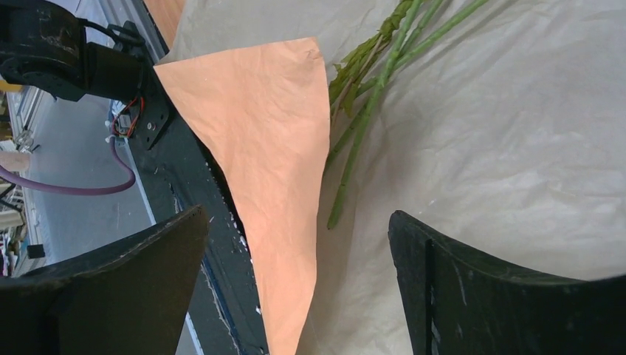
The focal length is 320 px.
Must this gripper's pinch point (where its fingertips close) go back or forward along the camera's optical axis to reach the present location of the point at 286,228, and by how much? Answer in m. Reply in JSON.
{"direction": "forward", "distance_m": 0.064}

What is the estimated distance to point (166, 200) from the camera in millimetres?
379

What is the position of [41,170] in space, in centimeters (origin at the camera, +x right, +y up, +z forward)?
(-58.0, 1.1, 67.8)

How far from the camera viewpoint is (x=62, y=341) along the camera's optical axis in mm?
65

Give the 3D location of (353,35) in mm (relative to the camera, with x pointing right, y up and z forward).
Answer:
(33, 105, 237)

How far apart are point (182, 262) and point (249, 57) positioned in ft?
0.422

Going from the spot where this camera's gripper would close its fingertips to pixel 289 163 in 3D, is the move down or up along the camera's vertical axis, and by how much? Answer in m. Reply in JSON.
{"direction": "up", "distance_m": 0.025}

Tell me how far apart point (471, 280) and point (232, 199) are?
27.0 centimetres

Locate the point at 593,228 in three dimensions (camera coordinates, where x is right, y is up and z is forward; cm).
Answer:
(13.1, -2.4, 14.5)

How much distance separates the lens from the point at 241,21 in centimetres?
30.6

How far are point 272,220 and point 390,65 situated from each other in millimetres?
133

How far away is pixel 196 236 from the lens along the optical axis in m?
0.135

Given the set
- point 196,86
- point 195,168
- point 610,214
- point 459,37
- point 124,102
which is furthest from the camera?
point 124,102

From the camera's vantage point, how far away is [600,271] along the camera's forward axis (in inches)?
5.63

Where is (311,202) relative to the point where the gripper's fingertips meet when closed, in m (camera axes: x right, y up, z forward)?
(0.007, 0.003, 0.029)

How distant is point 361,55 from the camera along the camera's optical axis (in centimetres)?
20.7

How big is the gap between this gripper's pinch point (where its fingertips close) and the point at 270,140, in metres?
0.071

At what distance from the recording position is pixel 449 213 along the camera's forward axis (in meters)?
0.192

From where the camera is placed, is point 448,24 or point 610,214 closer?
point 610,214

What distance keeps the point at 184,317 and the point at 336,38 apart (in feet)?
0.709

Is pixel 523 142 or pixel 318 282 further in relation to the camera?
pixel 318 282

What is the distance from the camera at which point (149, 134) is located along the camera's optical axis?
402 mm

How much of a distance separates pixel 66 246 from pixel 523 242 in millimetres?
696

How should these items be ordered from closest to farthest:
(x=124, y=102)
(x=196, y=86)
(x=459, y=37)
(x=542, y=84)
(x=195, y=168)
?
(x=542, y=84), (x=459, y=37), (x=196, y=86), (x=195, y=168), (x=124, y=102)

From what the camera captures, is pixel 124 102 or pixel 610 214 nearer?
pixel 610 214

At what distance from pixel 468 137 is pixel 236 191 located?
0.614 ft

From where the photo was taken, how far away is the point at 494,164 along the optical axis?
0.579 feet
